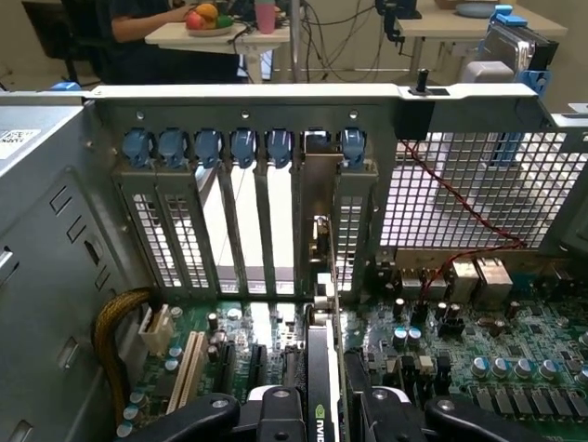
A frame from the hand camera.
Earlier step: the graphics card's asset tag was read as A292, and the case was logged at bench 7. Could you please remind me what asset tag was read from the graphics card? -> The graphics card's asset tag was read as A292.
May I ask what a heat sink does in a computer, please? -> Draws heat away from components
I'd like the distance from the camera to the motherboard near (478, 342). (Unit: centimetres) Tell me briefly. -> Close to 24.0cm.
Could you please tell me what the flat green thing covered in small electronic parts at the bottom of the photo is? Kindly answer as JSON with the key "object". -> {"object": "motherboard"}
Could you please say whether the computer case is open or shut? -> The computer case is open, with its insides showing.
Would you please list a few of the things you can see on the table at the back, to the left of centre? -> Plate of colourful fruit, pink cup
